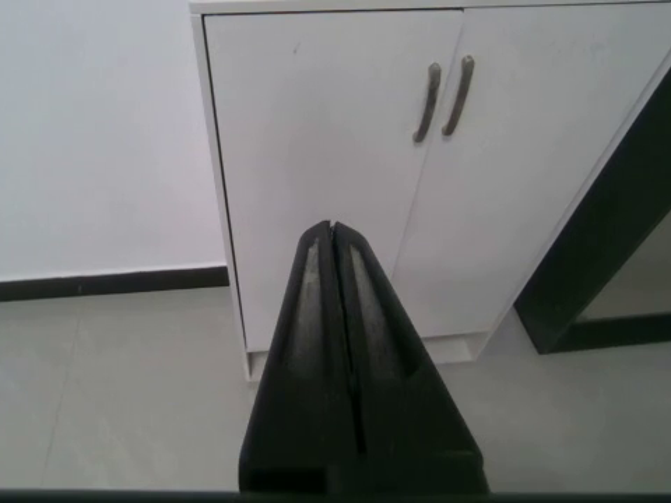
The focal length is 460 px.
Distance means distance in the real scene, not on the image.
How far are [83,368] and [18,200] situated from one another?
1.448 feet

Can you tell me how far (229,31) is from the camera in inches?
18.43

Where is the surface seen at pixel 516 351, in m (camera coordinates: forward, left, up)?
(1.284, -0.483, -0.270)

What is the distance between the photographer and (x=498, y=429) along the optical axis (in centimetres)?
114.4

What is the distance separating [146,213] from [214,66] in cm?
65.4

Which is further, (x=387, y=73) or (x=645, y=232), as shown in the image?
(x=645, y=232)

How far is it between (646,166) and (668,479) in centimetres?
70.0

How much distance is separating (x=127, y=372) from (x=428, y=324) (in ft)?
2.457

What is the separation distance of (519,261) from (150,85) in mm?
772

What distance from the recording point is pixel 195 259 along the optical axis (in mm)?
1201

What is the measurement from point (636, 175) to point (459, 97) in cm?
53.4

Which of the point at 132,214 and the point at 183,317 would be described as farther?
the point at 183,317

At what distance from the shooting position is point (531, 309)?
127.9 centimetres

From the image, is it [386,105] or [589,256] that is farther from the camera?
[589,256]

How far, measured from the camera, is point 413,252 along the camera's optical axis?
82.9 centimetres

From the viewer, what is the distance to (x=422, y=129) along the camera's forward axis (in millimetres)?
605

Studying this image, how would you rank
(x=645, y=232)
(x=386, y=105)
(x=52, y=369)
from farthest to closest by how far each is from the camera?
(x=52, y=369) > (x=645, y=232) > (x=386, y=105)

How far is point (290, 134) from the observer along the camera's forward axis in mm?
585

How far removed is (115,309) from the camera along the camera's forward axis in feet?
4.001

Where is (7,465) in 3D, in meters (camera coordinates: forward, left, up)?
(0.951, 0.735, -0.482)

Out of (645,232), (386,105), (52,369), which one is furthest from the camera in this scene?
(52,369)

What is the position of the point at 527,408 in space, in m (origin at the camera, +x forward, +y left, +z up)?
(1.187, -0.476, -0.394)

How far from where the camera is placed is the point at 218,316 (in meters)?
1.244
